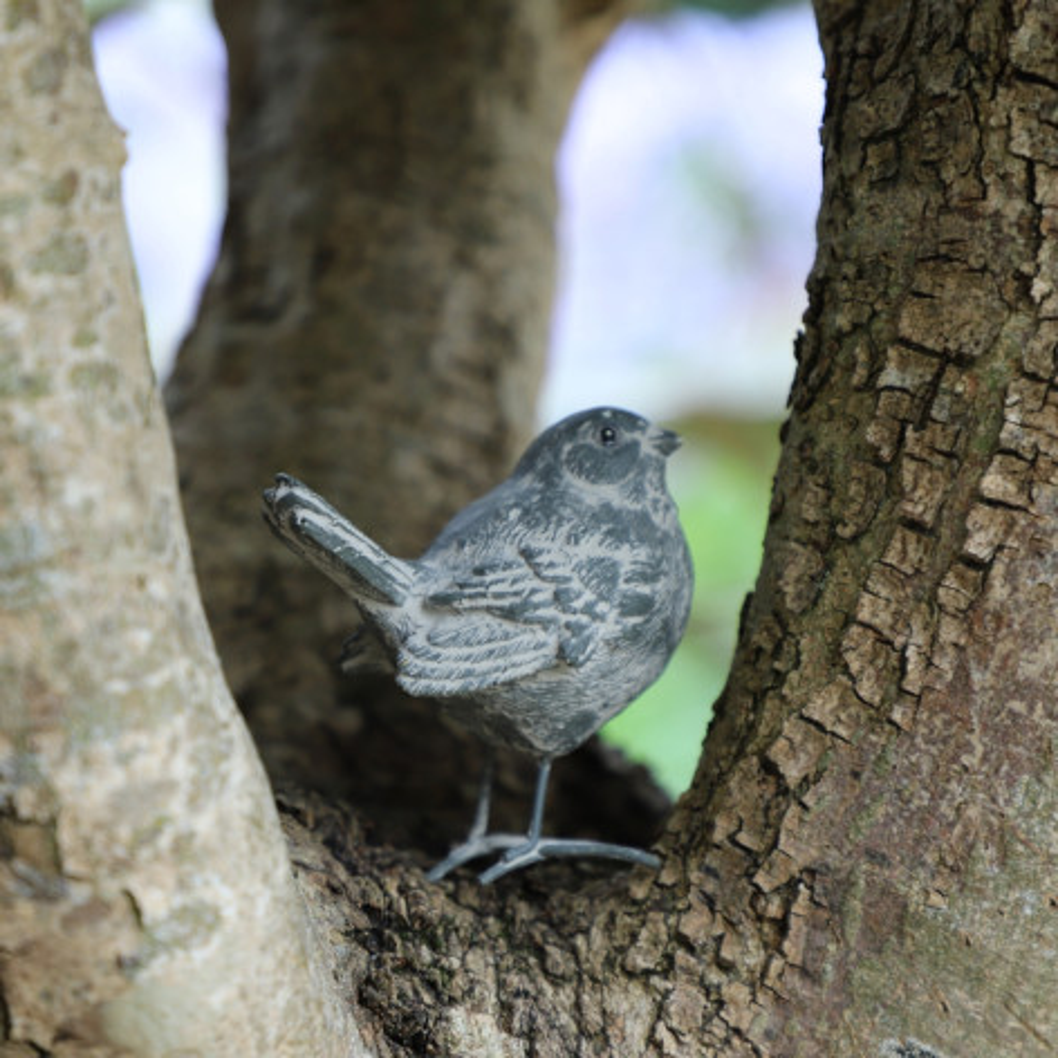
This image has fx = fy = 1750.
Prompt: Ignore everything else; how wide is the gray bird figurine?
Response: 0.114 metres

